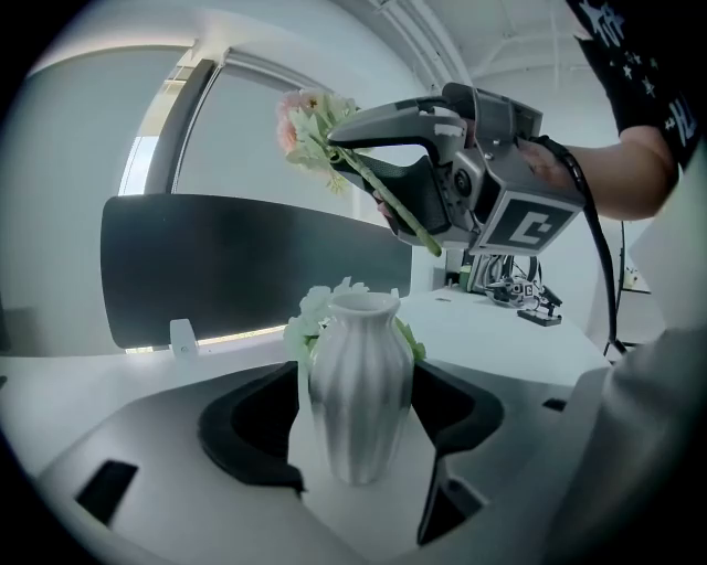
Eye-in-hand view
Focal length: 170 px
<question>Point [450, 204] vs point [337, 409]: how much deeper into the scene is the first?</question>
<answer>0.040 meters</answer>
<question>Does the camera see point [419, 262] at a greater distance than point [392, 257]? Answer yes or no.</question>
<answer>yes</answer>
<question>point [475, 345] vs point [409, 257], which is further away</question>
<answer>point [409, 257]</answer>
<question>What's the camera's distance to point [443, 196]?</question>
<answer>0.106 meters</answer>
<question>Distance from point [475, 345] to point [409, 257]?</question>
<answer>0.400 meters</answer>
